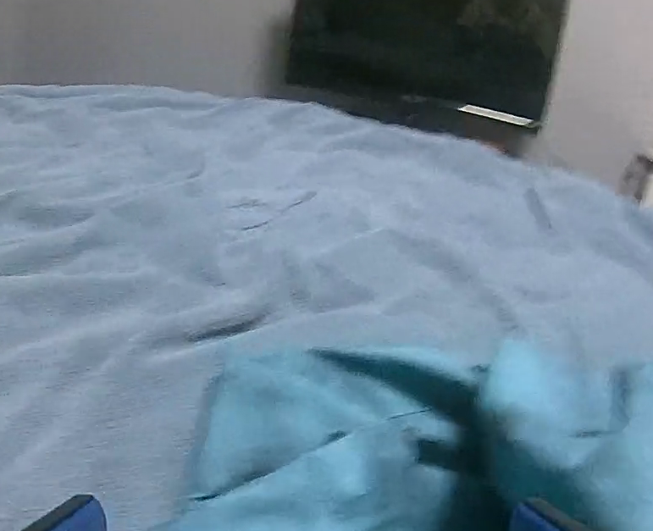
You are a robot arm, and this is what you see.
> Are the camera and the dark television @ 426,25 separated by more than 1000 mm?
Yep.
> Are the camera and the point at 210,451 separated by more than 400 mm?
Nope.
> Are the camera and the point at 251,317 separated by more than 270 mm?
Yep.
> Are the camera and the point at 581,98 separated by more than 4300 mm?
Nope.
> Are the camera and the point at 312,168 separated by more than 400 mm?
Yep.
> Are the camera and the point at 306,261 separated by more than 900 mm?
Nope.
